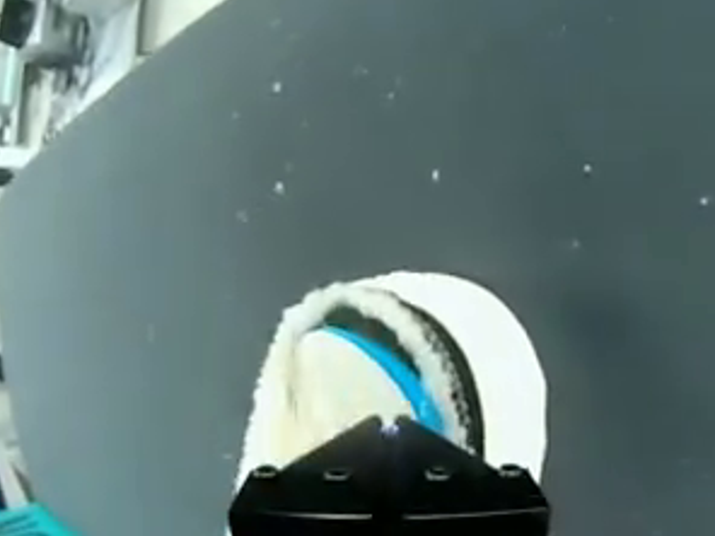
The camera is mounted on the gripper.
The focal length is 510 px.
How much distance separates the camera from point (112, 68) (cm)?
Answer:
161.0
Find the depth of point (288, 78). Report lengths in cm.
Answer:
20.2
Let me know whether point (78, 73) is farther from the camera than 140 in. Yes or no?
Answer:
no
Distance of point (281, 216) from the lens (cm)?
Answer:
20.8
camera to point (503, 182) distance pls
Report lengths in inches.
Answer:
5.9
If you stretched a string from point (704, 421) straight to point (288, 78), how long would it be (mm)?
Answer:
197
